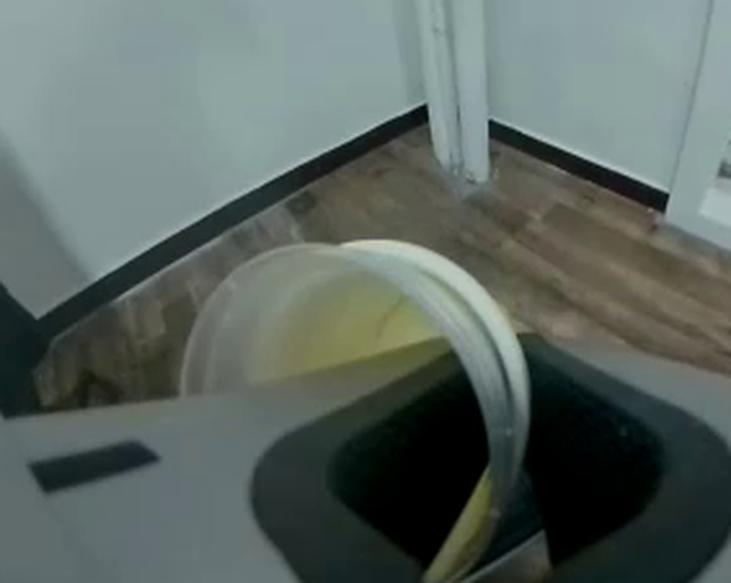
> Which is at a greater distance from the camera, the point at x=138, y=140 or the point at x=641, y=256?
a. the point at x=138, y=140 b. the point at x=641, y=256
a. the point at x=138, y=140
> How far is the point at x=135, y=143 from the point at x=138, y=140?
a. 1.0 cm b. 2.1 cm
a. 1.0 cm
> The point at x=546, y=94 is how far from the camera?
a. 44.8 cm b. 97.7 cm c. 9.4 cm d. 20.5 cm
b. 97.7 cm
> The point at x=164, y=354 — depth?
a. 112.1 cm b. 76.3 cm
a. 112.1 cm
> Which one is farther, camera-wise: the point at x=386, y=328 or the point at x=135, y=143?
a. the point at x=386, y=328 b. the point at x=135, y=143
b. the point at x=135, y=143
